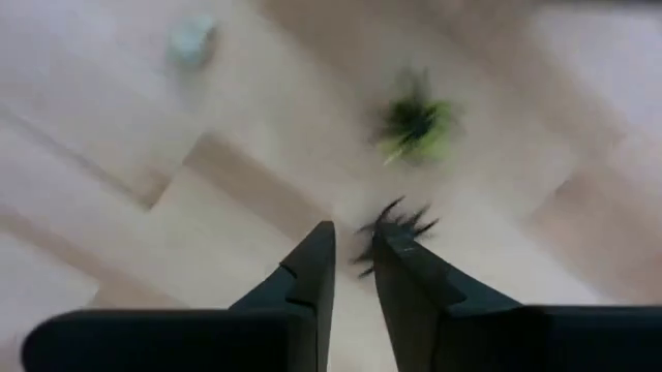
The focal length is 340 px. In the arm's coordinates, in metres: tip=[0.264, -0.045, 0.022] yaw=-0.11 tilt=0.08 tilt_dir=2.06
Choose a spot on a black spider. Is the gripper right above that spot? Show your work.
Black spider: pixel (419, 228)
Spot straight below the gripper: (358, 206)
Error right in the image: about 0.026 m
Error up in the image: about -0.010 m
Image right, in the arm's axes = (cos(yaw), sin(yaw)) = (cos(-0.11), sin(-0.11)) = (0.994, -0.110)
Image up, in the arm's axes = (-sin(yaw), cos(yaw)) = (0.110, 0.994)
Move = error right * image right + error up * image up = 0.026 * (0.994, -0.110) + (-0.010) * (0.110, 0.994) = (0.025, -0.013) m
Target = tip + move = (0.264, -0.045) + (0.025, -0.013) = (0.289, -0.058) m
Length of the move = sqrt(0.025^2 + (-0.013)^2) = 0.028 m
Lined up (within 0.02 m)? 0.028 >= 0.02, so no
